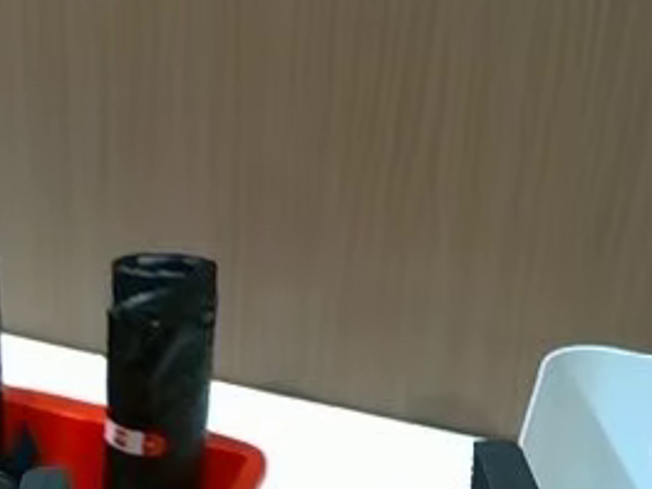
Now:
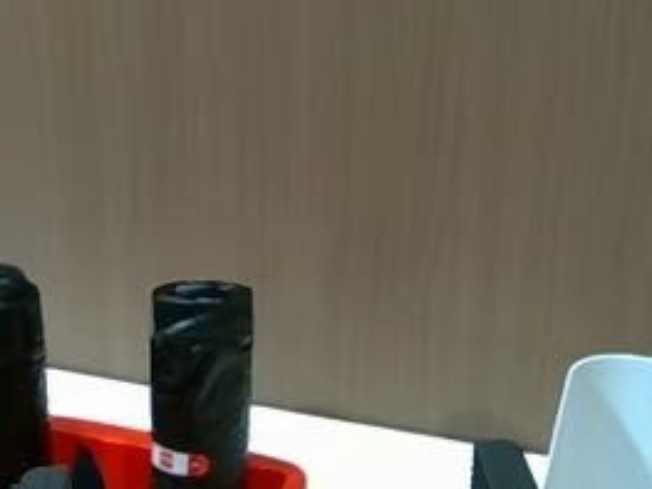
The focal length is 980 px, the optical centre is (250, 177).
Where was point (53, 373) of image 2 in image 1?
[5, 340]
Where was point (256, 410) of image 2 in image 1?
[215, 387]
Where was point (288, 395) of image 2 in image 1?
[248, 372]
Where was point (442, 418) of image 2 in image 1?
[408, 402]
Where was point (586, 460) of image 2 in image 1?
[556, 451]
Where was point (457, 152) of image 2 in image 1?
[438, 131]
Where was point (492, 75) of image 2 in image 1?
[478, 52]
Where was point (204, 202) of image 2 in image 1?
[176, 172]
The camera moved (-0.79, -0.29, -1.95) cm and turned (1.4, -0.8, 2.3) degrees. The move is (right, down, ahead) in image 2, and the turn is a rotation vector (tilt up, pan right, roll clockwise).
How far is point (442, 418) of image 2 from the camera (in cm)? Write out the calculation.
Same point in image 1: (408, 402)
Lens distortion: small
Without the rotation = (408, 402) rotated by (-1.4, 0.8, -2.3) degrees = (433, 421)
Parallax in x = 433 - 442 = -9 px, too small to triangulate
Estimated depth ~ 62.4 cm
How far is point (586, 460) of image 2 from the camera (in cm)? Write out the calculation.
Same point in image 1: (556, 451)
Lens distortion: small
Without the rotation = (556, 451) rotated by (-1.4, 0.8, -2.3) degrees = (585, 465)
Parallax in y = 465 - 460 = 5 px, too small to triangulate
Estimated depth ~ 48.5 cm
